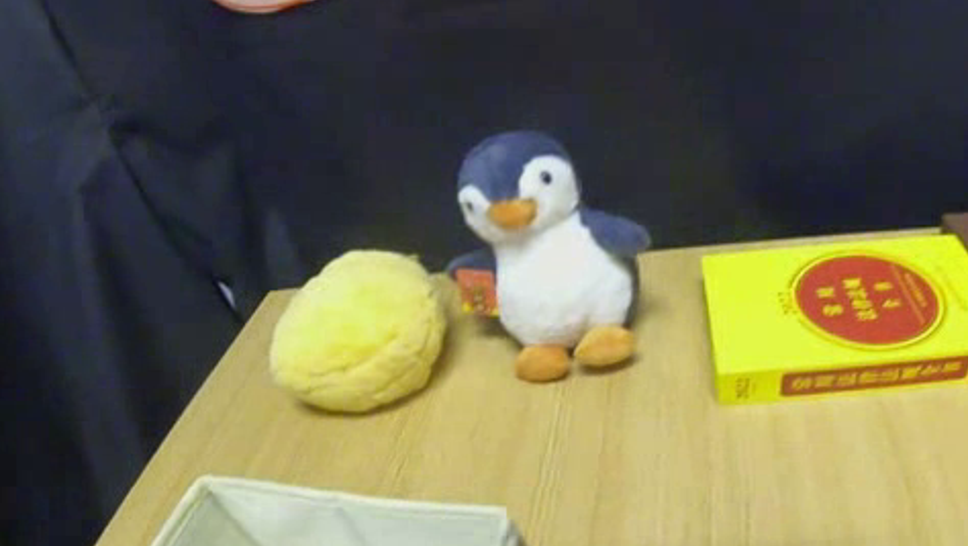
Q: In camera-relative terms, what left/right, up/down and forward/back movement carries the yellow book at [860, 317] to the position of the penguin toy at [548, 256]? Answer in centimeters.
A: 25.2 left, 6.1 up, 8.7 forward
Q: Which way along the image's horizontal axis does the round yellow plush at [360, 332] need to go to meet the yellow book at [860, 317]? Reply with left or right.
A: right
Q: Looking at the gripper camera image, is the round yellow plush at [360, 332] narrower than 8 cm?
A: no
